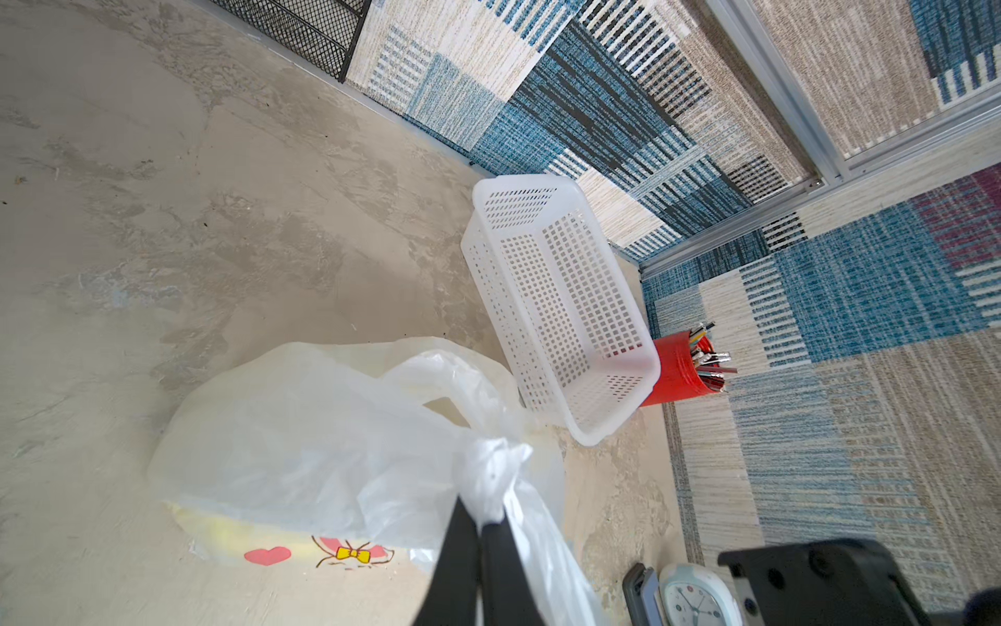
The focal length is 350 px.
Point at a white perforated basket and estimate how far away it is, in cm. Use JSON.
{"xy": [558, 303], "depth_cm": 65.0}
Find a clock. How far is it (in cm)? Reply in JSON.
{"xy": [694, 596], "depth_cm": 53.4}
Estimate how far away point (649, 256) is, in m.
0.916
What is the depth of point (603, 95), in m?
0.556
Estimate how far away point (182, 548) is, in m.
0.272
